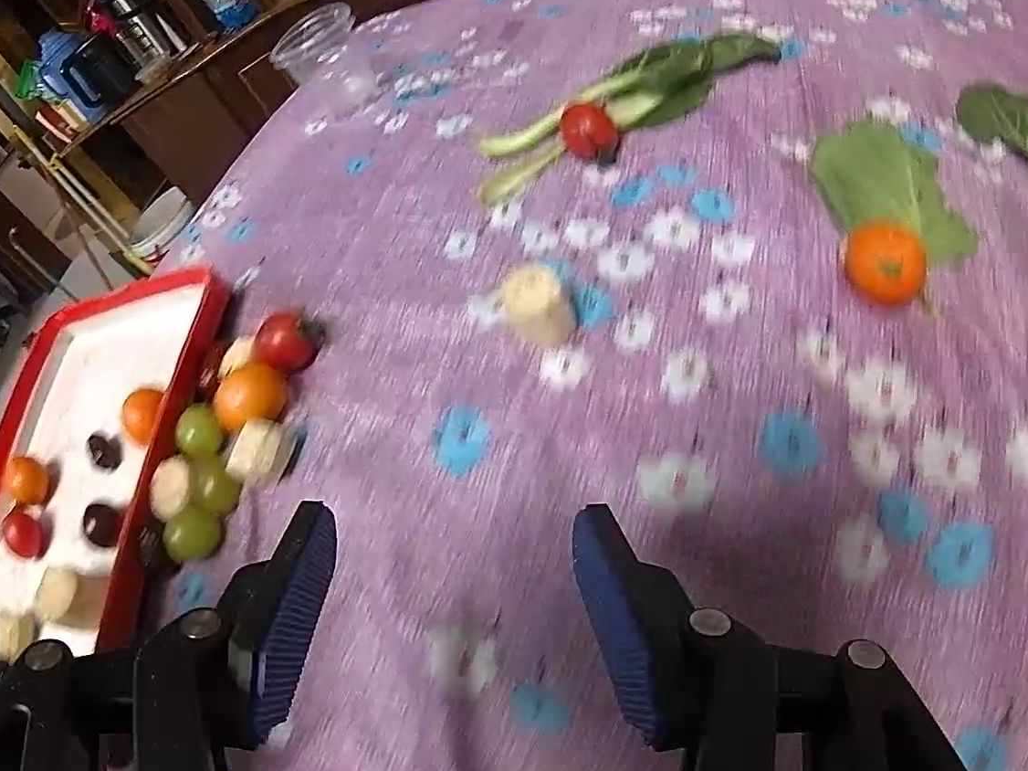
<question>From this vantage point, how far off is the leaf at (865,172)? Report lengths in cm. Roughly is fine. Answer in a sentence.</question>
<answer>The distance between the lens and the leaf at (865,172) is 19 cm.</answer>
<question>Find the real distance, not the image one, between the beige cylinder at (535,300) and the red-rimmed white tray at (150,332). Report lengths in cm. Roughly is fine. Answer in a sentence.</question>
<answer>Between the beige cylinder at (535,300) and the red-rimmed white tray at (150,332), the distance is 28 cm.</answer>
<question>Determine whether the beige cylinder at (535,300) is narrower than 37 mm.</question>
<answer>Yes</answer>
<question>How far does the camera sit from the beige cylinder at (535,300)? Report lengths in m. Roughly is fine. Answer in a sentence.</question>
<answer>Relative to the camera, the beige cylinder at (535,300) sits at a depth of 0.21 m.</answer>
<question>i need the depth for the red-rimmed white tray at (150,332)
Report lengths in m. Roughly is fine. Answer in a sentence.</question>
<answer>From where the picture was taken, the red-rimmed white tray at (150,332) is about 0.35 m away.</answer>
